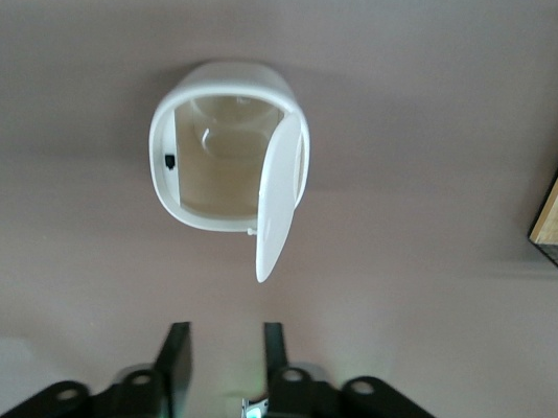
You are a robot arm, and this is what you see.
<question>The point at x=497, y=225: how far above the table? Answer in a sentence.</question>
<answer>Its height is 0.0 cm.</answer>
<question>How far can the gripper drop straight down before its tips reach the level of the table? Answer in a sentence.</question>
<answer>I'd estimate 33.3 cm.</answer>
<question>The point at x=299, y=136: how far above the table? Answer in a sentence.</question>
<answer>It's 13.6 cm up.</answer>
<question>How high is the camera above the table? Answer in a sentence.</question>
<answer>It's 44.4 cm up.</answer>
